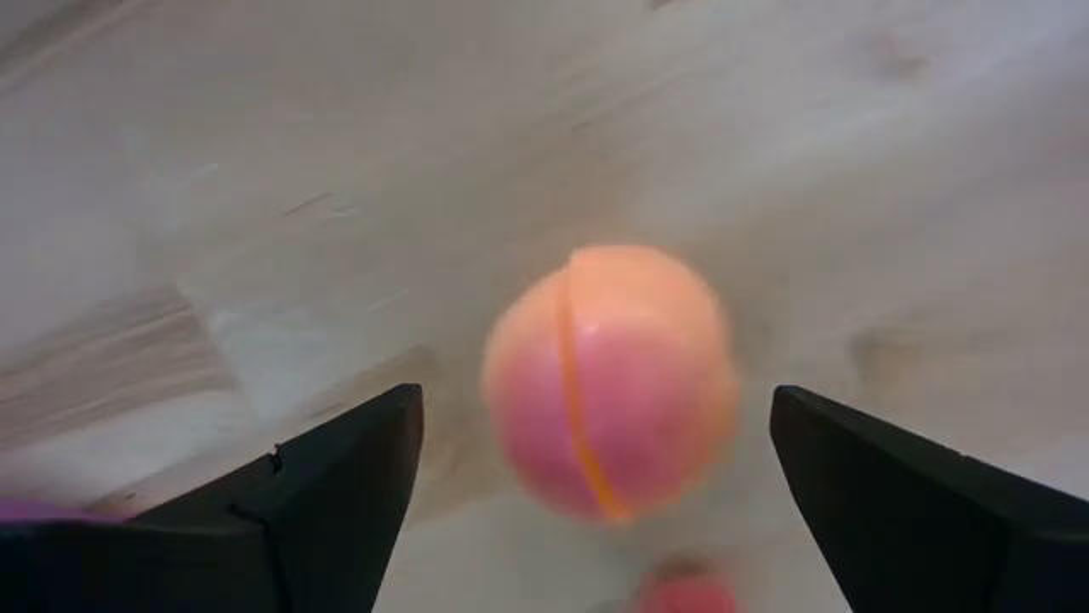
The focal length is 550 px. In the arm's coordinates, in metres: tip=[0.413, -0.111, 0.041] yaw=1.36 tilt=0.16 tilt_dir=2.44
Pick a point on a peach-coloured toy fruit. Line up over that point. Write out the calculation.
Peach-coloured toy fruit: pixel (610, 382)
Spot straight below the gripper: (600, 408)
Gap right in the picture ≈ 0.000 m
Gap up in the picture ≈ 0.007 m
Picture right, in the arm's axes = (cos(yaw), sin(yaw)) = (cos(1.36), sin(1.36)) = (0.209, 0.978)
Picture up, in the arm's axes = (-sin(yaw), cos(yaw)) = (-0.978, 0.209)
Move = gap right × picture right + gap up × picture up = 0.000 × (0.209, 0.978) + 0.007 × (-0.978, 0.209) = (-0.007, 0.001) m
New position = tip + move = (0.413, -0.111) + (-0.007, 0.001) = (0.406, -0.110) m
Distance to move = √((-0.007)² + 0.001²) = 0.007 m
Already lined up (within 0.02 m)? 0.007 < 0.02, so yes
